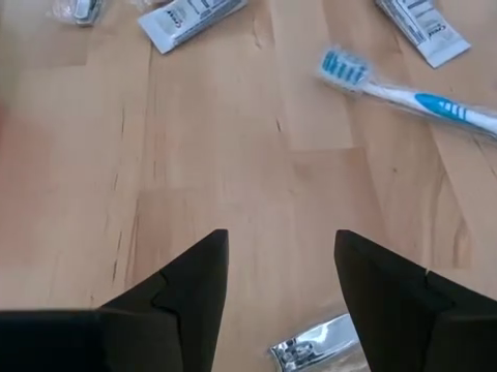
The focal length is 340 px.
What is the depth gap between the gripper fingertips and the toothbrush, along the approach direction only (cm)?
13.6
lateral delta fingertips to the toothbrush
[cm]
right: 4.9
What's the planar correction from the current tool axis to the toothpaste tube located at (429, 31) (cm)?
right: 11.8, then up: 8.1
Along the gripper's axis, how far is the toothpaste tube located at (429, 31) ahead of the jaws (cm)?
17.1
